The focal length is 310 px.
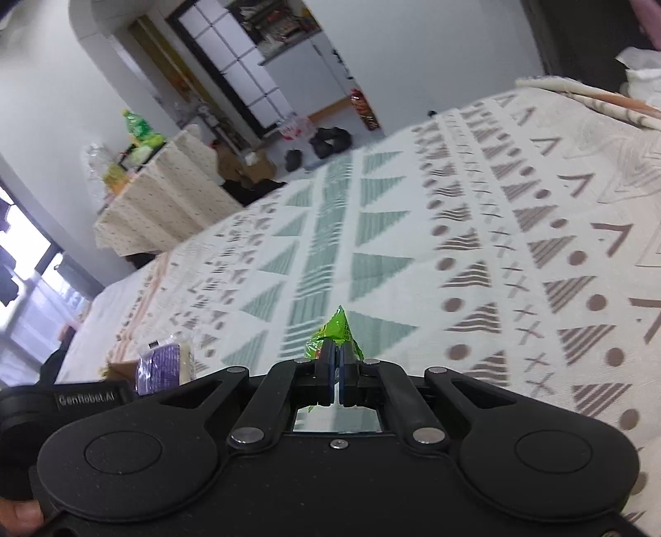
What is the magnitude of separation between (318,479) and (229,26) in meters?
3.395

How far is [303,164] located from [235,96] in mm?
1679

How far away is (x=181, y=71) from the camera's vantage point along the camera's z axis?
2.419m

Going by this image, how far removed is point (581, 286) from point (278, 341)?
30.1 cm

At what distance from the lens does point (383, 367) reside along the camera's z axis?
0.317 ft

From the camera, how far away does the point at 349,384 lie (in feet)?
0.302

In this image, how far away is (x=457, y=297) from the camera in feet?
0.823

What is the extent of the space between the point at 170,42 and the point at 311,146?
2205 mm

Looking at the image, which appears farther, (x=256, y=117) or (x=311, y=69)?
(x=256, y=117)

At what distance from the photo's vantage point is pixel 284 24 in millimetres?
2084

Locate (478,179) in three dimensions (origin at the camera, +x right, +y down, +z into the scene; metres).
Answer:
(0.163, -0.108, 0.324)

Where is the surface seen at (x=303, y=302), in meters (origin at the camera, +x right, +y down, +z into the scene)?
(-0.042, 0.036, 0.356)

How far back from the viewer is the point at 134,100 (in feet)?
4.295

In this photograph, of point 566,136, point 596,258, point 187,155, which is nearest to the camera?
point 596,258

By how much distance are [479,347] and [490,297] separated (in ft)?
0.150

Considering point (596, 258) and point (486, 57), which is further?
point (486, 57)

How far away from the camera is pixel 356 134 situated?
1.818m

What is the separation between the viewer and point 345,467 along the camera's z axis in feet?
0.158

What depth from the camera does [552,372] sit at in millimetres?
163

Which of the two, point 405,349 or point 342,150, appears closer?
point 405,349

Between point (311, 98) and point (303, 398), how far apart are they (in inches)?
107.06

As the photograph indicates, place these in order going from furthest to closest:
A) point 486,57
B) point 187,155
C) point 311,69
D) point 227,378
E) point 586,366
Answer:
point 311,69, point 486,57, point 187,155, point 586,366, point 227,378

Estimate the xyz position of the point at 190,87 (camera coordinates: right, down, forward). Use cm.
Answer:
(-155.7, -193.1, 254.7)
